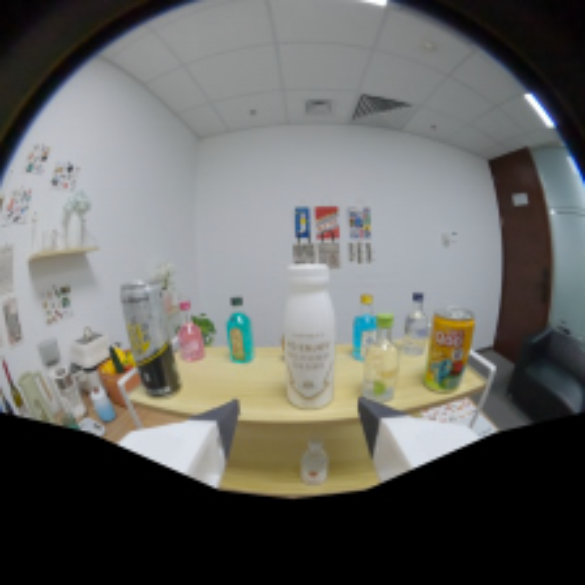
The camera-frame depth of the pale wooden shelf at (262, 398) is 24 centimetres.
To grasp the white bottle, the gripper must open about 5 centimetres.
